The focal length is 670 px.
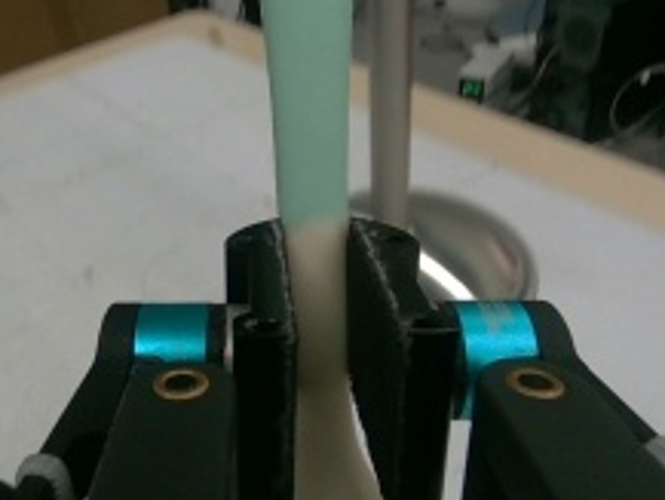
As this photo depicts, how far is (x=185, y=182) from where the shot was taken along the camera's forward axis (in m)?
0.440

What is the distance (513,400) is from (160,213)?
14.58 inches

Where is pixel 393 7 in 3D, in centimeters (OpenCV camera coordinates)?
(2.4, -10.1, 28.2)

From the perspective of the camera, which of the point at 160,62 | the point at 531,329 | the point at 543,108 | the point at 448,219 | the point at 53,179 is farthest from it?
the point at 543,108

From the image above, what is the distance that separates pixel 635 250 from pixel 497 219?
6.9 cm

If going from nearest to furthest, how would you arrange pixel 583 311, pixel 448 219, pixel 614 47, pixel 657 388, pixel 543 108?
pixel 657 388, pixel 583 311, pixel 448 219, pixel 614 47, pixel 543 108

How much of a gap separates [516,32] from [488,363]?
90.77 inches

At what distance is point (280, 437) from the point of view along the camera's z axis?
77 millimetres

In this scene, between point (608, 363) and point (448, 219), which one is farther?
point (448, 219)

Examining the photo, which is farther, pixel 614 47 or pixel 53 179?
pixel 614 47

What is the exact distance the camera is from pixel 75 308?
34.3 cm

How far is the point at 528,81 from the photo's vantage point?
175.9 centimetres

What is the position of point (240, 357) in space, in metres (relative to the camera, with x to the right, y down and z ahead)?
(-0.011, 0.012, 0.075)

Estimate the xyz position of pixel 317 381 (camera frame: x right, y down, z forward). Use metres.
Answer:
(-0.003, 0.021, 0.104)

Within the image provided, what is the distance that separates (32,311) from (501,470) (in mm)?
331

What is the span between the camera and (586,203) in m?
0.395

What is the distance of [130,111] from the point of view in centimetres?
53.5

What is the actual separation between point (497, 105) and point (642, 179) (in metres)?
1.455

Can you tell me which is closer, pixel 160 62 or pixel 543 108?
pixel 160 62

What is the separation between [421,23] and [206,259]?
2152 millimetres

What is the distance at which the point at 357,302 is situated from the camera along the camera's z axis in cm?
9.9

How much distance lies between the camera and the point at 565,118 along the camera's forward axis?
1.664 m

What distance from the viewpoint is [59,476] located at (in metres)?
0.059
